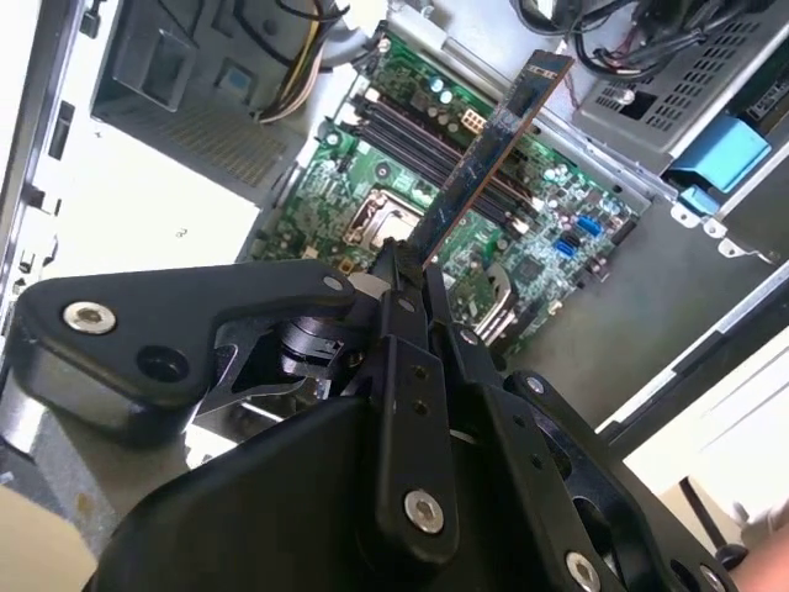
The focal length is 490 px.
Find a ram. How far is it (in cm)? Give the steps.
Pixel: (494, 141)
Edge pixels: (418, 254), (555, 55)
Apparent span = sqrt((555 - 418)^2 + (254 - 55)^2) = 242 px
True span: about 7.2 cm
Distance from the camera = focal length * true span / apparent span = 490 * 7.2 / 242 = 14.6 cm
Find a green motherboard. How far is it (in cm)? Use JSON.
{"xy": [541, 259], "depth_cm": 40.5}
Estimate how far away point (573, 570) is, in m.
0.063
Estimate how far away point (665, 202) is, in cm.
37.5
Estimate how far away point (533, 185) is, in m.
0.372
